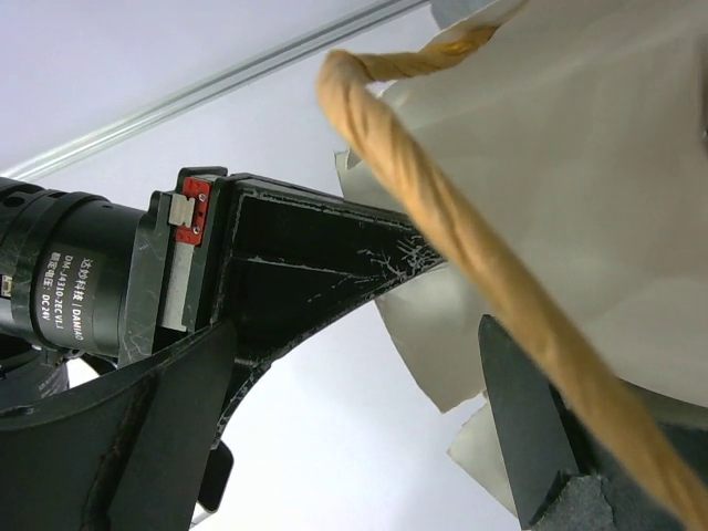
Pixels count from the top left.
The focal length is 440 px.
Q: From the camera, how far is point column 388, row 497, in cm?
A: Roughly 72.5 centimeters.
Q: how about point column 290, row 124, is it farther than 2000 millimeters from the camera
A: no
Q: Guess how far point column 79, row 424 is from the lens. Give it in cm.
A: The camera is 6.6 centimeters from point column 79, row 424.
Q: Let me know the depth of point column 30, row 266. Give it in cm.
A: Depth: 13.9 centimeters.
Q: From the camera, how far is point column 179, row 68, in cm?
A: About 74.3 centimeters.
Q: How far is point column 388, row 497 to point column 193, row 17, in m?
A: ~0.836 meters
